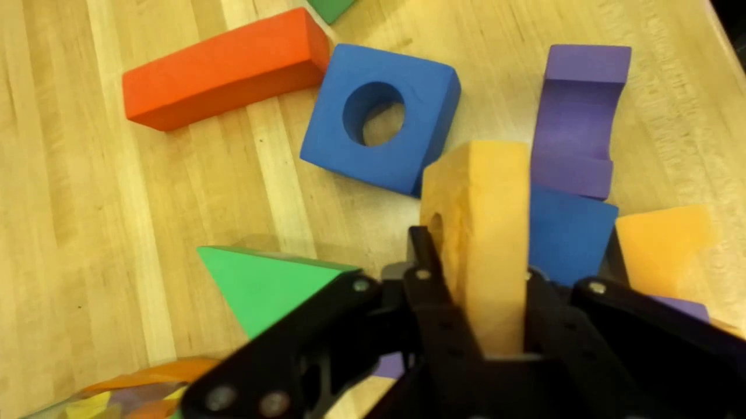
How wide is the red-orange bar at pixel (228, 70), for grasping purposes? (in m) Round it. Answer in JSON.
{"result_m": 0.05}

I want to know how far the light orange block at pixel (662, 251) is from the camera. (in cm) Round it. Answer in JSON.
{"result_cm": 20}

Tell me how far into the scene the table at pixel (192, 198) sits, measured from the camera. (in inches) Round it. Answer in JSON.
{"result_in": 13}

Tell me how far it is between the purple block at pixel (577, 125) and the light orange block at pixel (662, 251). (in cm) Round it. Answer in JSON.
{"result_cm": 7}

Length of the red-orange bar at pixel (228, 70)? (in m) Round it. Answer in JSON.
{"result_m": 0.16}

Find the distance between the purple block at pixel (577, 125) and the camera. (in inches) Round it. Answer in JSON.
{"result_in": 9}

